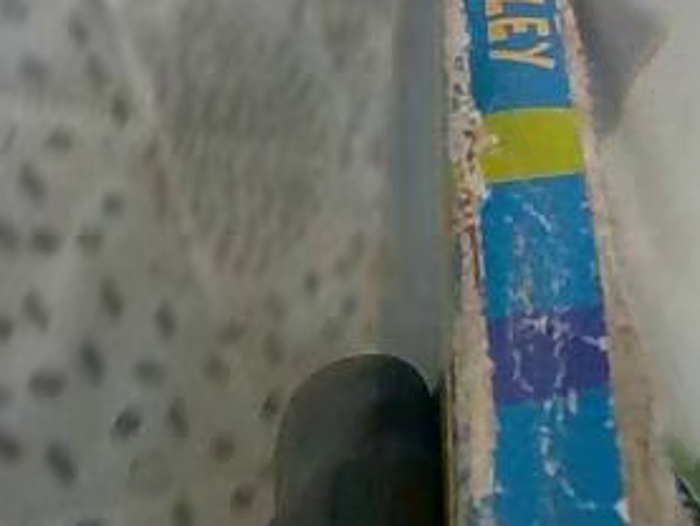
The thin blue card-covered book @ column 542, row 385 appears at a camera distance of 6 cm.
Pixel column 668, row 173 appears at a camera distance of 33 cm.
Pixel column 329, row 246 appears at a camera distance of 32 cm.
